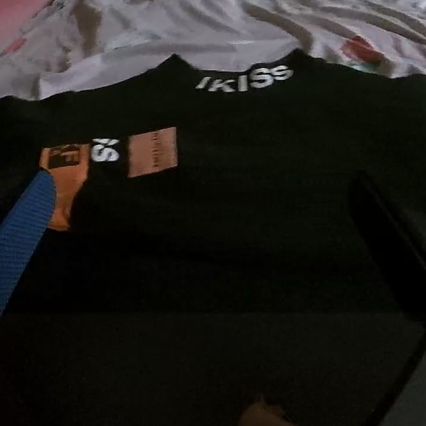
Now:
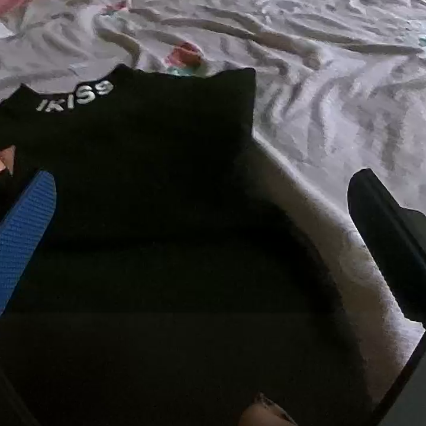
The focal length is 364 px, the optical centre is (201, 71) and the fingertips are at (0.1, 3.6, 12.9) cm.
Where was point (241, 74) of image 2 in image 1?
out of view
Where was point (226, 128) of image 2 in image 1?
out of view
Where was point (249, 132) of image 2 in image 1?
out of view
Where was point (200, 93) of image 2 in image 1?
[394, 95]
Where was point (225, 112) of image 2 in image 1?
out of view
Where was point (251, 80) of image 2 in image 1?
out of view
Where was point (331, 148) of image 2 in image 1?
out of view
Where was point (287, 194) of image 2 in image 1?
out of view
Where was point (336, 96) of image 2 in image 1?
out of view
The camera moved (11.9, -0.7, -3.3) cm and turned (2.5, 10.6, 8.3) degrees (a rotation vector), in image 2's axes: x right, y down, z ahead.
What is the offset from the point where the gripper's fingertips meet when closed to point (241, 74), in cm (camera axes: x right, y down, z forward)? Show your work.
Match in image 1: out of view, so can't triangulate
Estimated depth: about 34.5 cm
Right of the camera = (x - centre x) * depth / focal length = (241 - 201) * 34.5 / 364 = 3.8 cm
Down from the camera = (y - centre y) * depth / focal length = (74 - 71) * 34.5 / 364 = 0.3 cm
Offset = (right, down, depth) - fingertips = (3.8, 0.3, 34.5) - (0.1, 3.6, 12.9) = (3.7, -3.3, 21.6) cm
If I closed now, would that point be between the fingertips? no
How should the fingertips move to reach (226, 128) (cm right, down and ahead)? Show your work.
Match in image 1: out of view, so can't triangulate
Estimated depth: about 28.9 cm
Right of the camera = (x - centre x) * depth / focal length = (226 - 201) * 28.9 / 364 = 2.0 cm
Down from the camera = (y - centre y) * depth / focal length = (128 - 71) * 28.9 / 364 = 4.5 cm
Offset = (right, down, depth) - fingertips = (2.0, 4.5, 28.9) - (0.1, 3.6, 12.9) = (1.9, 0.9, 16.0) cm
If I closed now, would that point be between the fingertips? no
